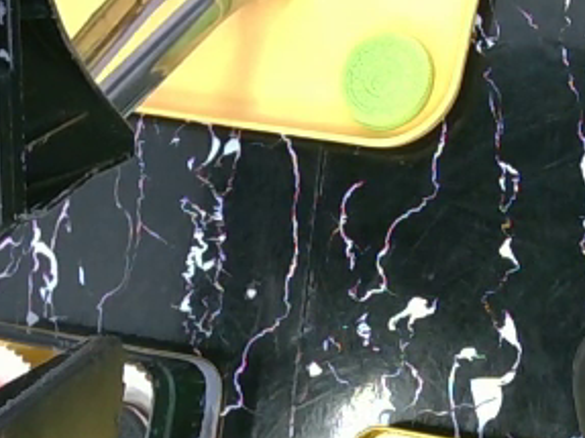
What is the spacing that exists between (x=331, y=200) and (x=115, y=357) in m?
0.232

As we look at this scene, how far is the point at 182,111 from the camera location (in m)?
0.415

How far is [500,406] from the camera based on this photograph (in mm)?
326

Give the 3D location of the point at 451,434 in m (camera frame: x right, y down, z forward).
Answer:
(0.068, 0.092, 0.333)

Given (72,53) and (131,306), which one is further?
(131,306)

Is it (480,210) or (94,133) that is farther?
(480,210)

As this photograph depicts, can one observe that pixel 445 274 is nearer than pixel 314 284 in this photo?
Yes

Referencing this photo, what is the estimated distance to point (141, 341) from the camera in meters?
0.409

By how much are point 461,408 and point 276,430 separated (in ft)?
0.292

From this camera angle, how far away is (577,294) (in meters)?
0.320

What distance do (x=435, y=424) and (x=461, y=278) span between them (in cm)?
6.4

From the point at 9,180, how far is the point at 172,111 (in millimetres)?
180

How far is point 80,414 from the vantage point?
129 millimetres

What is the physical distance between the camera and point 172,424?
346mm

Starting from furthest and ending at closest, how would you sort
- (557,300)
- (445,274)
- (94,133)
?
(445,274) > (557,300) > (94,133)

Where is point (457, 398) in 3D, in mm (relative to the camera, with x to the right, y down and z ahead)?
(71, 77, 335)

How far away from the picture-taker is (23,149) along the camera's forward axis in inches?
9.61

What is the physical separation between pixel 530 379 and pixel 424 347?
48mm

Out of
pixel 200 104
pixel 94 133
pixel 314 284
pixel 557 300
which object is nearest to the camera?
pixel 94 133

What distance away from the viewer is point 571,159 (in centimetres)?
32.9

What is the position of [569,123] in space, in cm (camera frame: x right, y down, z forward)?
(11.8, -4.1, 33.2)

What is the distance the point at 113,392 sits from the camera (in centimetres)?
14.7

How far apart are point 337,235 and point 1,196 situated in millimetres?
167
